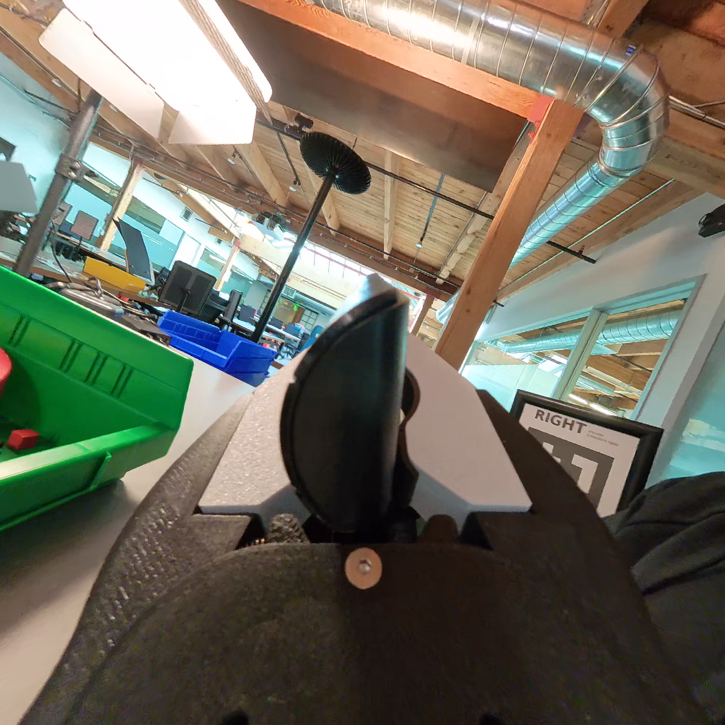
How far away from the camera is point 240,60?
1.508 feet

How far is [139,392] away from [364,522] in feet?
0.791

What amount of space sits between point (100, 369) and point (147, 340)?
4.2 cm

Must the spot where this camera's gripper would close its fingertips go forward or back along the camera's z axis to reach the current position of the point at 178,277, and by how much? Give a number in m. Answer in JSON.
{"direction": "forward", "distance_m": 1.788}

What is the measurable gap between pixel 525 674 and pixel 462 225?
16.134 feet

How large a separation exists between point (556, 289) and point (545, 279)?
1.568ft

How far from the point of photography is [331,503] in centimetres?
6.9

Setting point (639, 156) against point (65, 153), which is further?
point (639, 156)

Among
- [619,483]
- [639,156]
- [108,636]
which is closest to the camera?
[108,636]

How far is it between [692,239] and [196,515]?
3198 millimetres

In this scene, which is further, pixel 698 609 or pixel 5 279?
pixel 5 279

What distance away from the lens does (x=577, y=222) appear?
3.210 metres

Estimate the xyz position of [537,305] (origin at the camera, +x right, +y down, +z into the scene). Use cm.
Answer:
(232.4, -76.1, 404.8)

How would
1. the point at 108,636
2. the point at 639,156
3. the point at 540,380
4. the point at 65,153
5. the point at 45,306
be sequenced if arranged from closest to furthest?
the point at 108,636 → the point at 45,306 → the point at 65,153 → the point at 639,156 → the point at 540,380

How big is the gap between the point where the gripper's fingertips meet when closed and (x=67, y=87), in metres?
7.850

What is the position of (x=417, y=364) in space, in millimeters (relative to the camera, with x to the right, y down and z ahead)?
(19, 1, 105)

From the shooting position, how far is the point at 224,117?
56.5 cm

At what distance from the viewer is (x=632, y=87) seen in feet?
4.491

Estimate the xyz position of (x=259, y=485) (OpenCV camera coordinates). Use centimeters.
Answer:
(-2.3, 2.7, 6.8)

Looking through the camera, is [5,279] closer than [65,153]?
Yes

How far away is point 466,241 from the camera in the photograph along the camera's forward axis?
423.9cm

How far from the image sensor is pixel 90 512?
19.3 cm

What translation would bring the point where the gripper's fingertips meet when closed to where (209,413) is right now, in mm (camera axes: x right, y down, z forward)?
(-215, 88, 276)

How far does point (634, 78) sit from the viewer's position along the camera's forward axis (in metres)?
1.351

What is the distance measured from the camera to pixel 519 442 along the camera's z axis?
0.076 m

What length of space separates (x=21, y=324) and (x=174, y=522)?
30.2 cm

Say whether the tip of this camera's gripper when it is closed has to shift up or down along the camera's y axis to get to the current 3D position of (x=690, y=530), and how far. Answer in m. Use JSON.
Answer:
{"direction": "down", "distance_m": 0.162}
